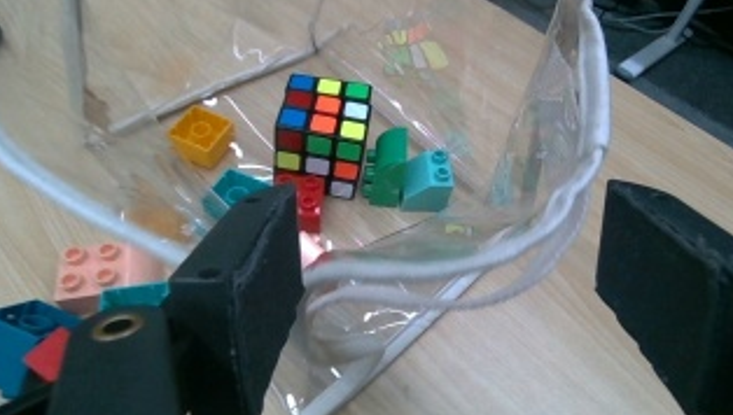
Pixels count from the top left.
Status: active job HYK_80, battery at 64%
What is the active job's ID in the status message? HYK_80
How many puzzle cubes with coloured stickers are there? There is one puzzle cube.
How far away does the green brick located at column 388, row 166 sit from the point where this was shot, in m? About 0.320 m.
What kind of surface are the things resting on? A light wood-look tabletop
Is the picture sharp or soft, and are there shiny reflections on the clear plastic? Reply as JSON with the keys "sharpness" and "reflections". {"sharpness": "soft", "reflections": true}
